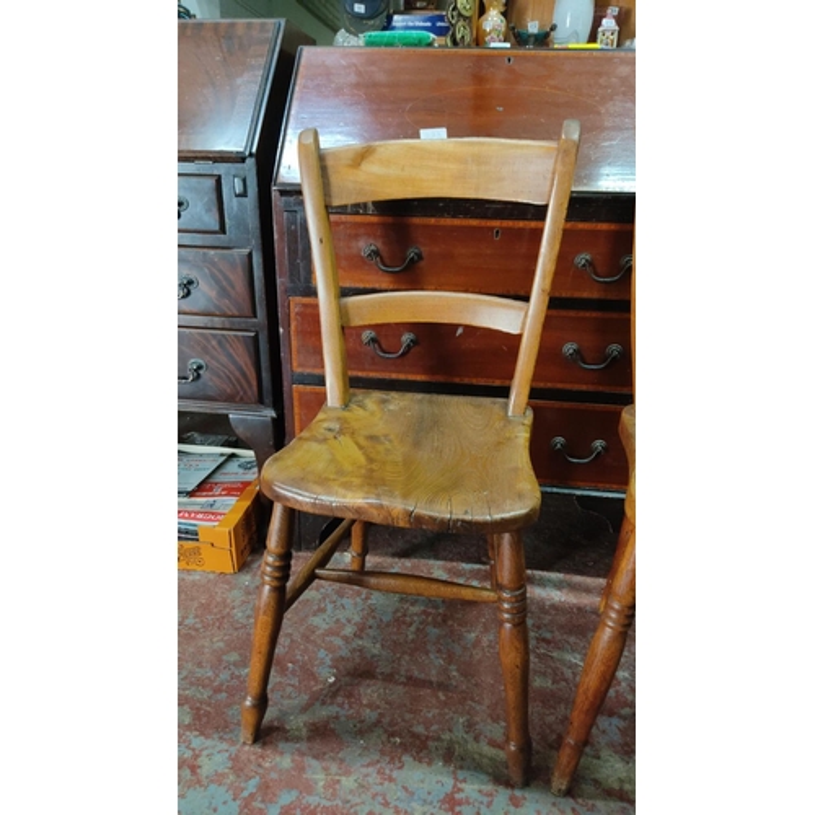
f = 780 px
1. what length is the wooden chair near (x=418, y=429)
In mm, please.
980 mm.
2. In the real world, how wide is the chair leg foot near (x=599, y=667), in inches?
1.7 in.
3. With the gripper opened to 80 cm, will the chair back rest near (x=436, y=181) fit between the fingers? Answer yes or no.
Yes.
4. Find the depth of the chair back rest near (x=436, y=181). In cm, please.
124.4 cm.
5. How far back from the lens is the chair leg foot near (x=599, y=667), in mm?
1100 mm.
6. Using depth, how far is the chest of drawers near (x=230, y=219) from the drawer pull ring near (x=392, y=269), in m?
0.324 m.
